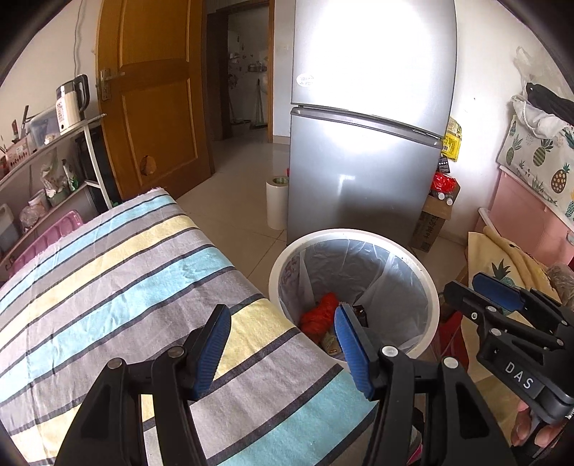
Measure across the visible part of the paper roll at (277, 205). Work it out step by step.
Physical span ≈ 27.2 cm
Edge pixels: (277, 176), (277, 229)
Span in pixels = 229 - 176 = 53 px
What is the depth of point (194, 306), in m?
0.203
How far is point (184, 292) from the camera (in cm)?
21.4
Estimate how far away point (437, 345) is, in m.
0.638
